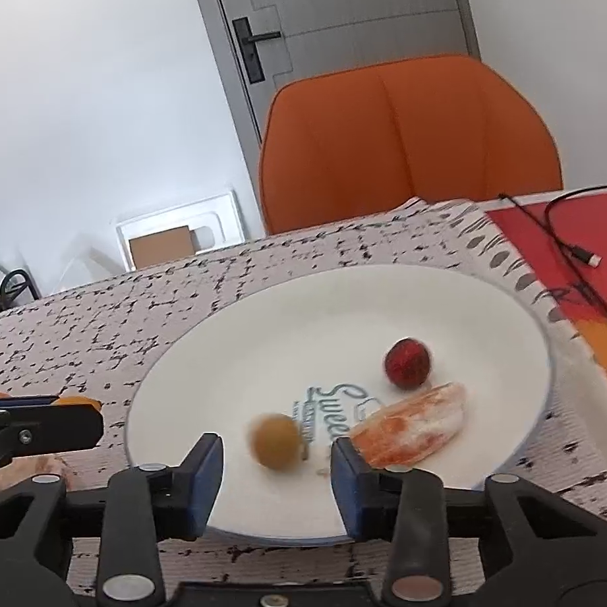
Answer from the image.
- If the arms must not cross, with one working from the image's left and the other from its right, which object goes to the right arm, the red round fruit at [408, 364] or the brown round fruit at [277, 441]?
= the red round fruit
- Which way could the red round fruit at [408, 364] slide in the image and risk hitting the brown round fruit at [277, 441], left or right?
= left
